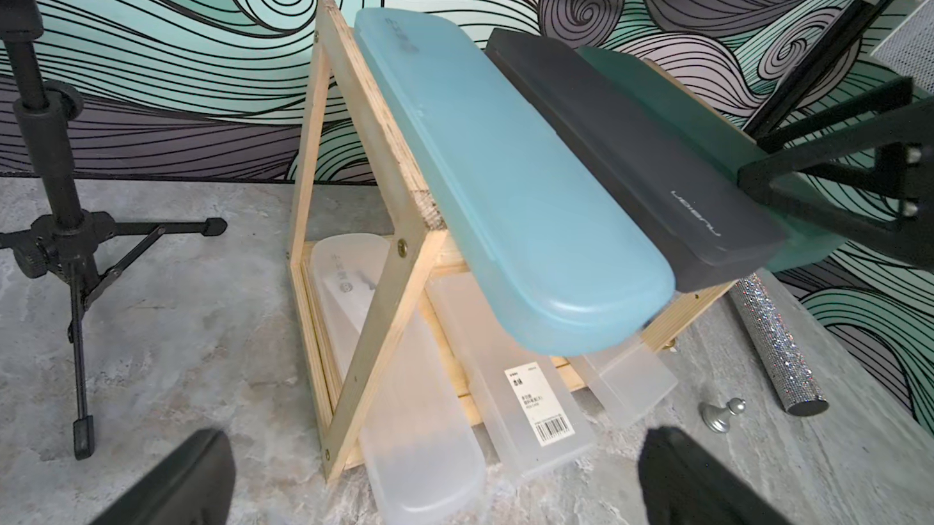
<question>Forward gap along the gripper's pointing direction between gripper tips and the light teal-blue case @ (494, 187)?
a: 0.096 metres b: 0.192 metres</question>
<answer>a: 0.096 metres</answer>
<question>How far apart are the jaw tips and the black tripod stand @ (56, 187)?
a: 0.425 metres b: 0.173 metres c: 0.271 metres</question>
<answer>c: 0.271 metres</answer>
<question>Is the black case @ (649, 167) leftwards compared to the claw?
a: No b: Yes</question>
<answer>a: No</answer>
<question>which way to nudge the arm for the light teal-blue case @ (494, 187), left or right
a: right b: left</question>
<answer>a: right</answer>
<question>Distance of the black case @ (649, 167) from the lens?
a: 1.618 metres b: 0.845 metres c: 0.441 metres d: 0.230 metres</question>
<answer>d: 0.230 metres</answer>
